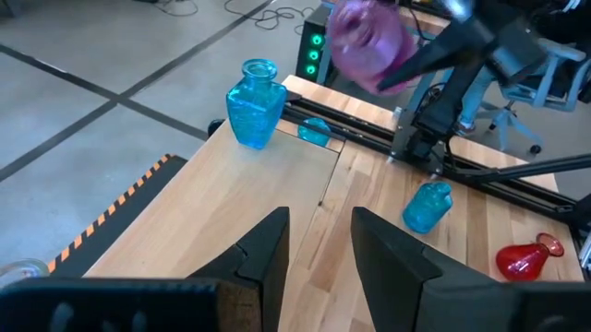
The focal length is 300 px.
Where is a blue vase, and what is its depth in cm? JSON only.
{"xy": [255, 98], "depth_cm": 40.4}
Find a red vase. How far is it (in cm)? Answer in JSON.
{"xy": [522, 258], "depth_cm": 52.1}
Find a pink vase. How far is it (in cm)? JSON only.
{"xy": [372, 44], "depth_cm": 21.6}
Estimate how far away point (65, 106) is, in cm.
188.2
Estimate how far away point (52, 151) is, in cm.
163.4
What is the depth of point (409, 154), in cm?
71.4
